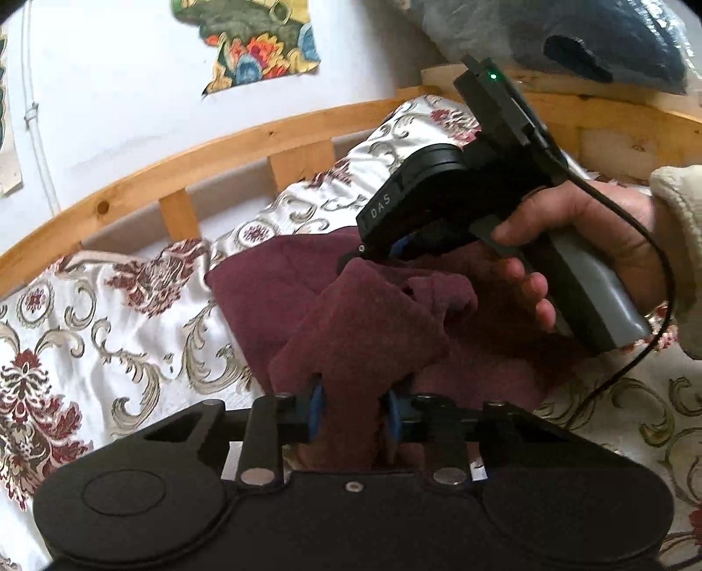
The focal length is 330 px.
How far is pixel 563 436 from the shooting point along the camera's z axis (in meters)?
0.071

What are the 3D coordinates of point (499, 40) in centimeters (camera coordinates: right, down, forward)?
(22.5, -41.0, 35.2)

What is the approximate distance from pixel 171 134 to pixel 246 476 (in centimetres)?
55.7

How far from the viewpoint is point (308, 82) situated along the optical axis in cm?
51.7

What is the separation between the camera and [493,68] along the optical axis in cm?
13.7

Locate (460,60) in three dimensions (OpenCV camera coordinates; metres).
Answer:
(0.204, -0.471, 0.485)

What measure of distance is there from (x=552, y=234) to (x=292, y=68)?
0.573 m

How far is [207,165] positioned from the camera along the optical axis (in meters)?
0.426

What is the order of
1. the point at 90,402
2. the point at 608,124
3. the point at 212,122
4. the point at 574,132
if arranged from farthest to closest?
1. the point at 212,122
2. the point at 574,132
3. the point at 608,124
4. the point at 90,402

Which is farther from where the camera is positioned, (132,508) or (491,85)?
(491,85)

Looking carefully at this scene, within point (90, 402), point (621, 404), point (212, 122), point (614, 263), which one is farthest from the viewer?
point (212, 122)

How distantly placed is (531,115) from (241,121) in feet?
1.661

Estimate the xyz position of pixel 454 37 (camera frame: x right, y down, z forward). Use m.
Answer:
(0.172, -0.464, 0.412)

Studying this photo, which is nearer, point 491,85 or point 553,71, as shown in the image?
point 491,85

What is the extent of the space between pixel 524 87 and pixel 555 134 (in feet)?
0.347

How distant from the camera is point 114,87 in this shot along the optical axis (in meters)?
0.332

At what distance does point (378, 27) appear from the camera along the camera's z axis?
52.9 cm

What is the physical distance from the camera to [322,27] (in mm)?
476

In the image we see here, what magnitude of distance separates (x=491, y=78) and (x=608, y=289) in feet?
0.407

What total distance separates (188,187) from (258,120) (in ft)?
0.595

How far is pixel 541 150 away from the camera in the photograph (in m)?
0.126

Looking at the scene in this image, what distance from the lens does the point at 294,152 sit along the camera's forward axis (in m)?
0.494

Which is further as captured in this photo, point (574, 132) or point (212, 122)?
point (212, 122)
